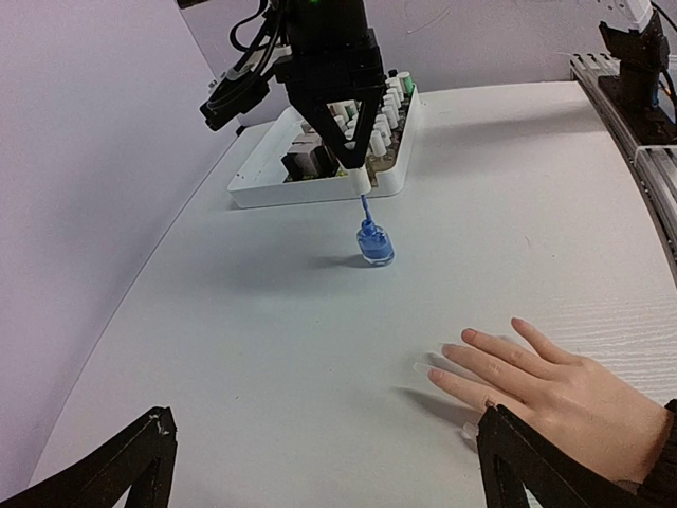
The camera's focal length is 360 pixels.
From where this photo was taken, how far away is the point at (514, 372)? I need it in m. Looks like 0.210 metres.
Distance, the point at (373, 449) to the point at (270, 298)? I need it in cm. I get 20.5 centimetres.
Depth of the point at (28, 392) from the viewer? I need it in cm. 36.3 centimetres from the camera.
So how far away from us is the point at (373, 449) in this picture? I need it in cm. The point at (373, 449) sits about 24.5 centimetres away.
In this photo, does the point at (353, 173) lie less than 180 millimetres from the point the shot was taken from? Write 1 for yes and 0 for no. 0
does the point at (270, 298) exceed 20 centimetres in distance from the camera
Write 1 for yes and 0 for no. 1
